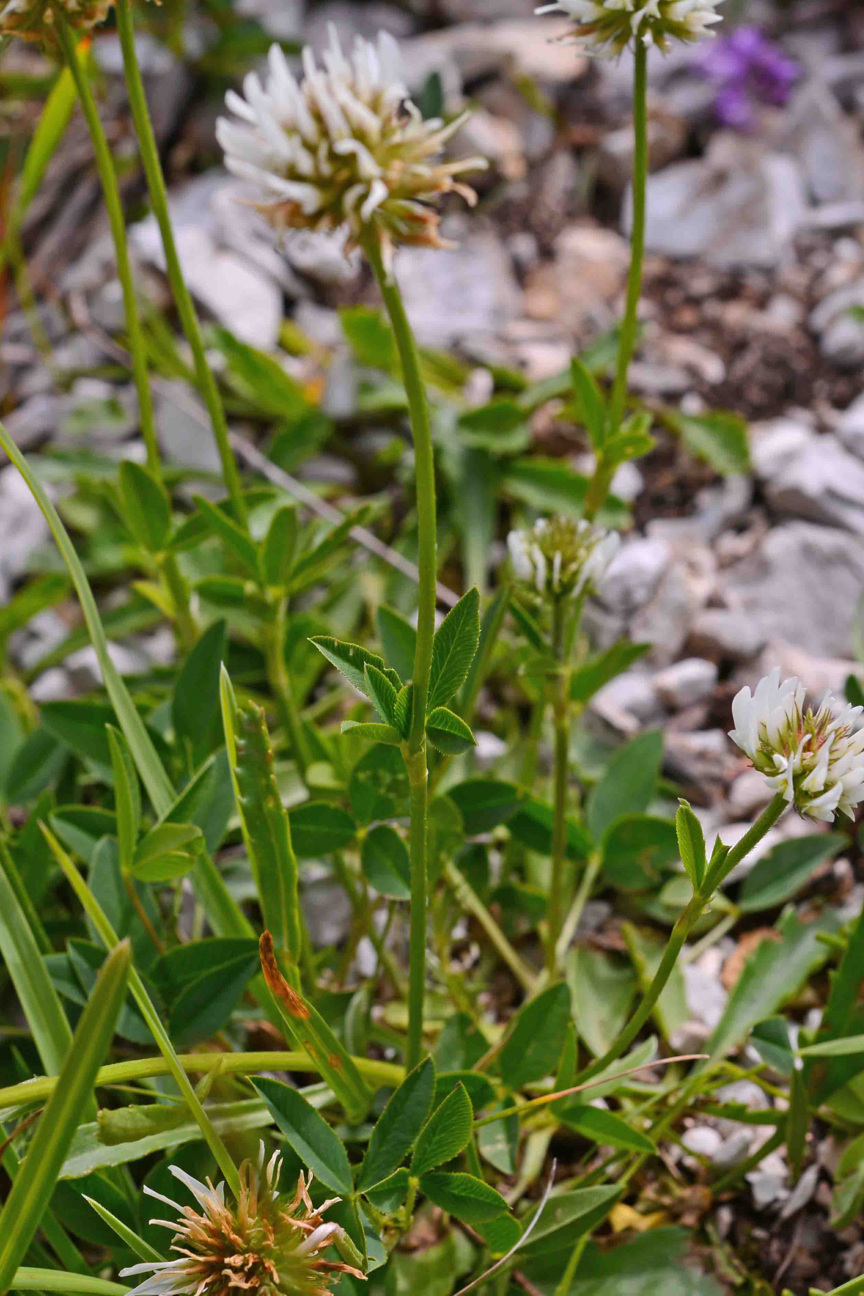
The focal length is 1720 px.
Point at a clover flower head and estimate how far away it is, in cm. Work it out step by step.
Position in the image: (343, 147)
Edge pixels: (229, 92), (473, 204)
Size in the image = √((473 - 229)² + (204 - 92)²) = 268 px
Real size ≈ 2.8 cm
Distance = focal length · real size / size in the image = 1720 · 2.8 / 268 = 18.0 cm
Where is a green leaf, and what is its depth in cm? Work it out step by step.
Position in the image: (262, 819)
Edge pixels: (223, 666), (295, 962)
Size in the image = √((295 - 223)² + (962 - 666)²) = 305 px
Real size ≈ 3.7 cm
Distance = focal length · real size / size in the image = 1720 · 3.7 / 305 = 20.9 cm
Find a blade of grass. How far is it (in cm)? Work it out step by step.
Position in the image: (145, 1012)
Edge pixels: (42, 823), (238, 1196)
Size in the image = √((238 - 42)² + (1196 - 823)²) = 421 px
Real size ≈ 4.7 cm
Distance = focal length · real size / size in the image = 1720 · 4.7 / 421 = 19.2 cm
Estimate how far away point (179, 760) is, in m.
0.26
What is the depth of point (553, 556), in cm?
23.4
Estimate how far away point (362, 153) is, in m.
0.17
